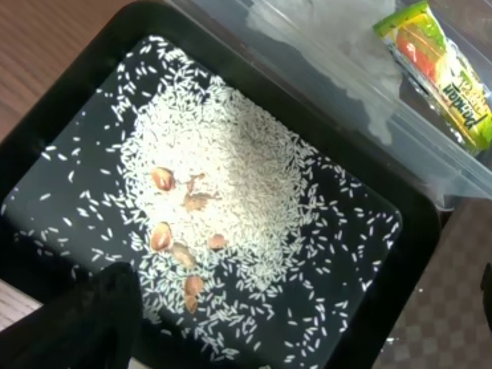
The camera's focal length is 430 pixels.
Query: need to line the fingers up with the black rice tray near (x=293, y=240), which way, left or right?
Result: left
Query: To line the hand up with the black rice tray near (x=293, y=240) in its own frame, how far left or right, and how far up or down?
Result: left by 0.011 metres, down by 0.143 metres
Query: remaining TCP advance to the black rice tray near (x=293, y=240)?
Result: 0.183 metres
